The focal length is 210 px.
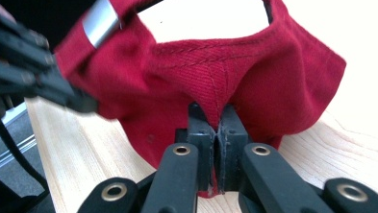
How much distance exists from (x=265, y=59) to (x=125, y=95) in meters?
0.08

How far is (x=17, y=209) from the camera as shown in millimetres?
378

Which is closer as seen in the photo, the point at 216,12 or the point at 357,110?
the point at 357,110

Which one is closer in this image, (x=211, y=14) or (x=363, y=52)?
(x=363, y=52)

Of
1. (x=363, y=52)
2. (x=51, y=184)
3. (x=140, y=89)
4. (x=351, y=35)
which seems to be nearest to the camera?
(x=140, y=89)

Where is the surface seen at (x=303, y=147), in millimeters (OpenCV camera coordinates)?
(104, 37, 189)

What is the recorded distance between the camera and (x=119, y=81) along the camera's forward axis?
4.29 inches

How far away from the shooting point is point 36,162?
1273 millimetres

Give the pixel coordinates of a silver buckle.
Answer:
(100, 20)

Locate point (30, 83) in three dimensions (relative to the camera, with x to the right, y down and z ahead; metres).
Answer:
(-0.115, -0.016, 0.150)

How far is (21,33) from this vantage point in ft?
0.55

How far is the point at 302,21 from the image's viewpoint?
32.1 cm

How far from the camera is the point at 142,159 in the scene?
0.22 meters

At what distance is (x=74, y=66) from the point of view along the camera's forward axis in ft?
0.40

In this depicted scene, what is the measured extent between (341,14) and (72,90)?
1.246 ft

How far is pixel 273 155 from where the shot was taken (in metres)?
0.07

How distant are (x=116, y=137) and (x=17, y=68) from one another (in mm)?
116

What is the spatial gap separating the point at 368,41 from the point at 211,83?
0.29m
